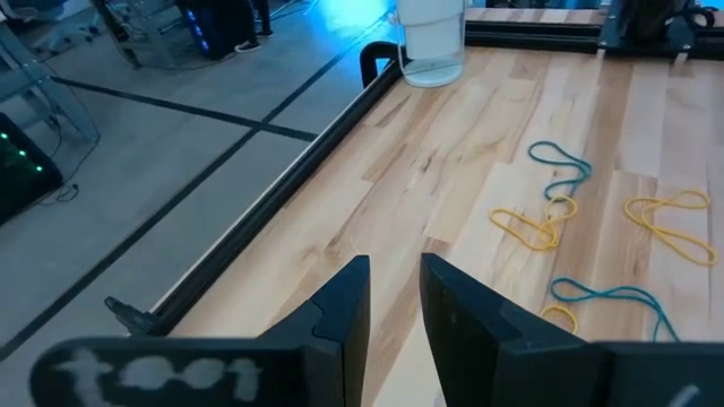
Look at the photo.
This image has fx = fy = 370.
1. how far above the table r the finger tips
23.7 centimetres
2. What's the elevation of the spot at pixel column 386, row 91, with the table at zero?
0.0 centimetres
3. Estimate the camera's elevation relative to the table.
33.0 centimetres
